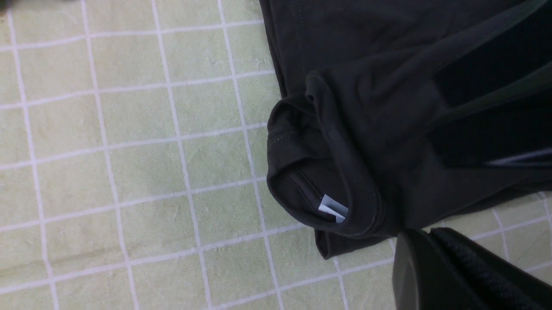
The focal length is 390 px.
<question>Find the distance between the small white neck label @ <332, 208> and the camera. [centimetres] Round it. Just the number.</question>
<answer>26</answer>
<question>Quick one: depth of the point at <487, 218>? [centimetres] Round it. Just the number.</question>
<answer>32</answer>
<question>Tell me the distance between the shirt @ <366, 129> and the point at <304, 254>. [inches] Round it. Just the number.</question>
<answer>4</answer>
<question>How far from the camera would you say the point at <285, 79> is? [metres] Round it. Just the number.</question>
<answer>0.29</answer>
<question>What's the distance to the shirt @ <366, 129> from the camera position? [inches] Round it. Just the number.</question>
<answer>11</answer>
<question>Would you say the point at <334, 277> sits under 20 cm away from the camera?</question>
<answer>No.</answer>
